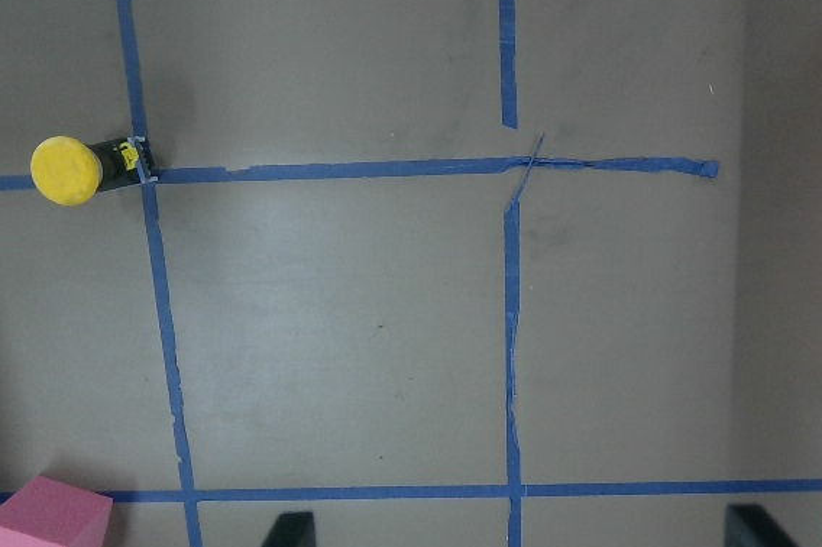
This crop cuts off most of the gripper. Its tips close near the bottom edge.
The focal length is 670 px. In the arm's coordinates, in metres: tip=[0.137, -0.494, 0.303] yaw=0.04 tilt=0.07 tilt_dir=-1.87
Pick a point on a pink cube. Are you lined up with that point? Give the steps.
Pink cube: at (52, 543)
Where the gripper would land: (496, 292)
Gap right in the image ~ -0.299 m
Gap up in the image ~ -0.155 m
Image right, in the arm's axes = (cos(yaw), sin(yaw)) = (cos(0.04), sin(0.04)) = (0.999, 0.040)
Image up, in the arm's axes = (-sin(yaw), cos(yaw)) = (-0.040, 0.999)
Move = gap right * image right + gap up * image up = -0.299 * (0.999, 0.040) + (-0.155) * (-0.040, 0.999) = (-0.293, -0.167) m
New position = tip + move = (0.137, -0.494) + (-0.293, -0.167) = (-0.156, -0.661) m
Distance to move = sqrt((-0.293)**2 + (-0.167)**2) = 0.337 m
Lined up (within 0.02 m)? 0.337 >= 0.02, so no
